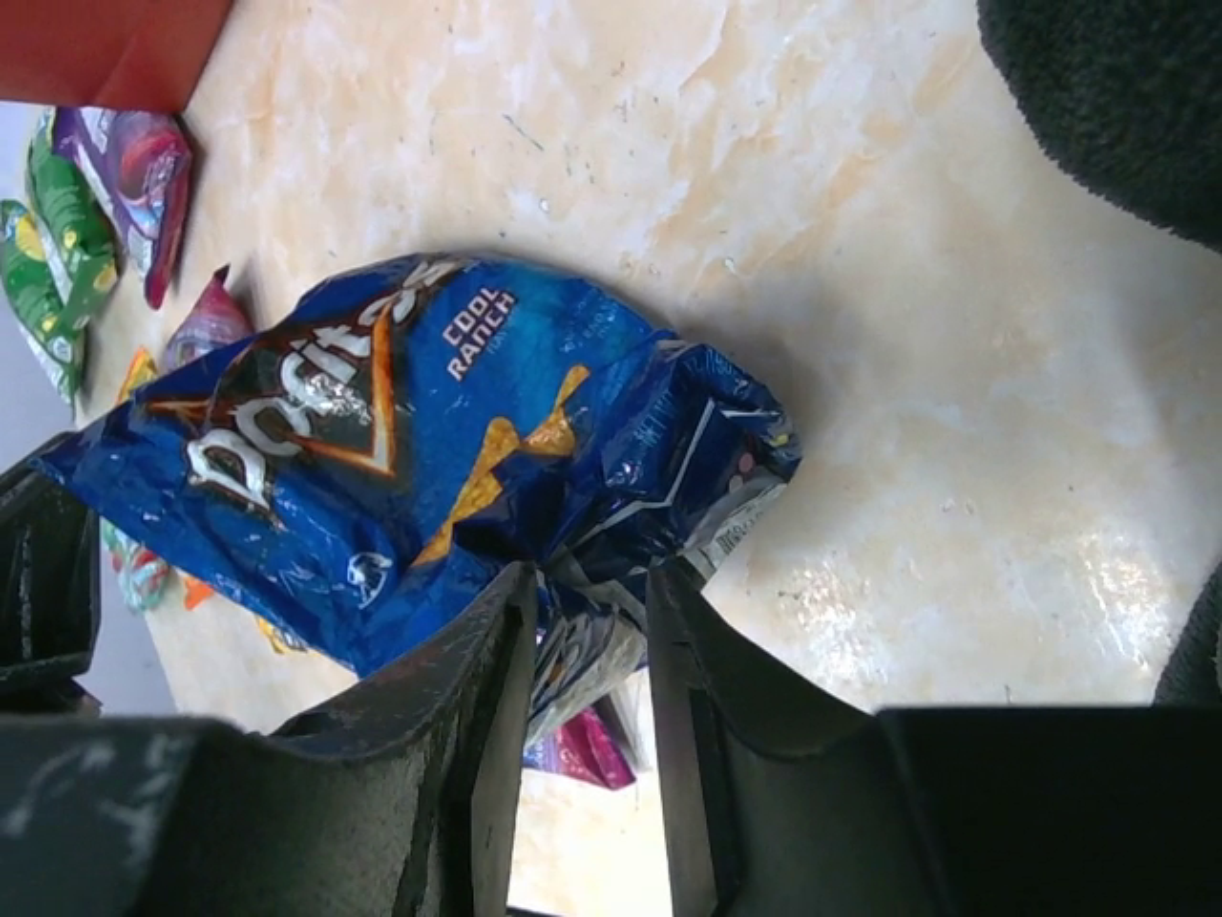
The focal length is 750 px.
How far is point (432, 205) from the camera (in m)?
0.32
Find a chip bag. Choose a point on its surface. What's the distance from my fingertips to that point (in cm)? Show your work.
Where the fingertips would meet: at (592, 566), depth ≈ 14.9 cm
Chip bag: at (447, 419), depth ≈ 25.8 cm
Forward = object depth - fingertip depth = 25.8 - 14.9 = 10.9 cm
Right of the fingertips ≈ -5.2 cm
Down from the fingertips ≈ -3.6 cm
Total distance = √(forward² + right² + down²) = √(10.9² + (-5.2)² + (-3.6)²) = 12.6 cm
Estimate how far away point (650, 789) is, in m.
0.31
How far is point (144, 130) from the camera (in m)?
0.45
